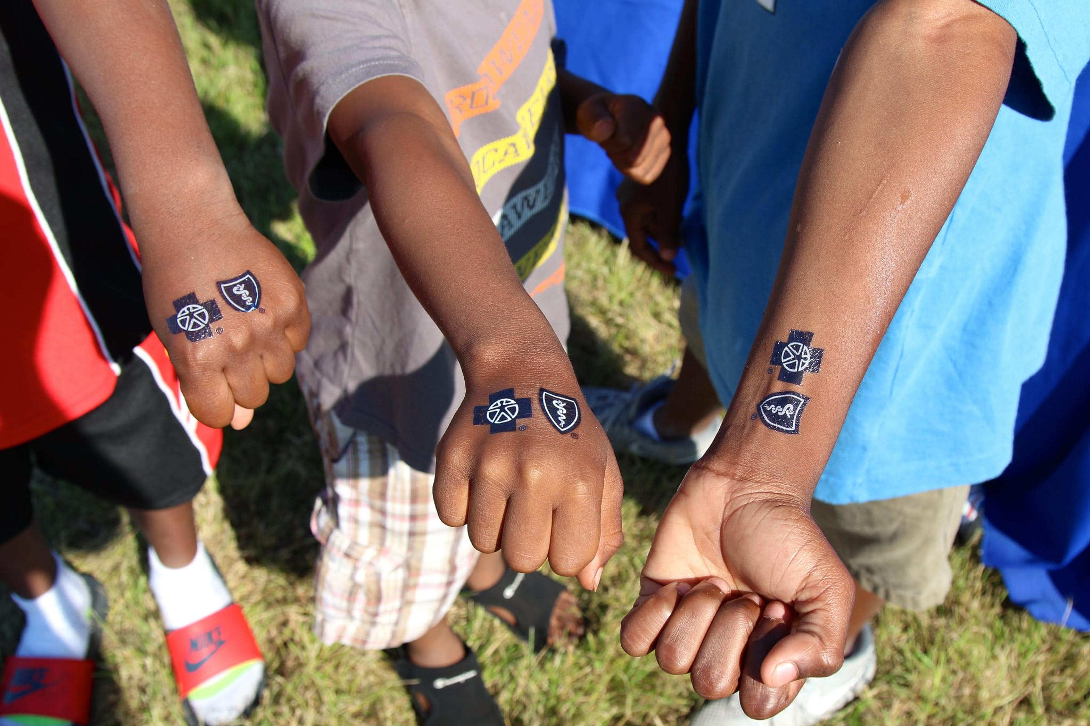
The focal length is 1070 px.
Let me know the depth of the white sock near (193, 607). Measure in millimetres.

About 1138 millimetres.

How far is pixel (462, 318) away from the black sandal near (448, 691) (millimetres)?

About 589 millimetres.

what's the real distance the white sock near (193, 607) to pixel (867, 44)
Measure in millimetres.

About 879 millimetres.

